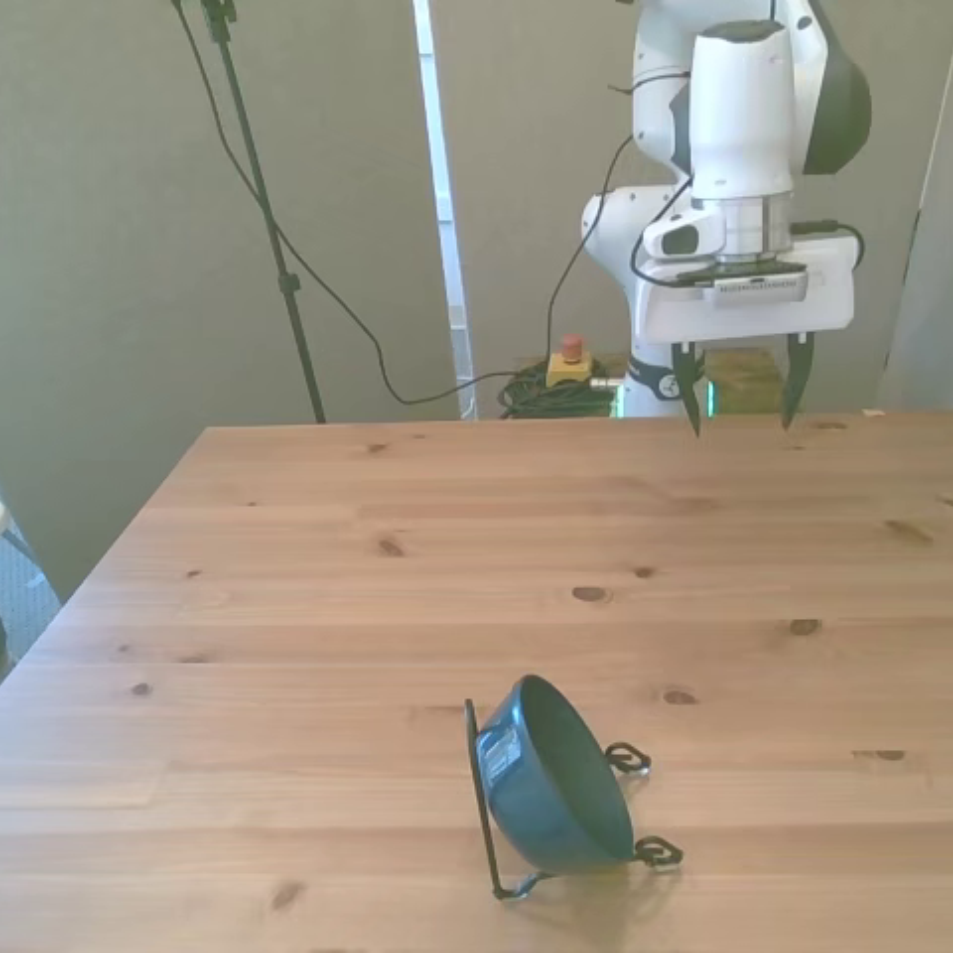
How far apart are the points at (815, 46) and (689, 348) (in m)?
0.303
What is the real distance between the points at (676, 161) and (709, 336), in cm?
15.8
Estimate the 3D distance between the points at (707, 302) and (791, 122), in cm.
15.6
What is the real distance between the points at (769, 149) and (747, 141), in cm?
2.0
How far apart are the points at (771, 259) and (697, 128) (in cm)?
12.6
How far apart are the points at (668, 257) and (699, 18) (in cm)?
32.8
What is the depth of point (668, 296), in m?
0.700
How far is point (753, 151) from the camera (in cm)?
62.5
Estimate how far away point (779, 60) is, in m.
0.605
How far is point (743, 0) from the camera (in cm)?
78.2
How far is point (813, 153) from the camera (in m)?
0.704
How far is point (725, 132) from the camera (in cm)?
62.1
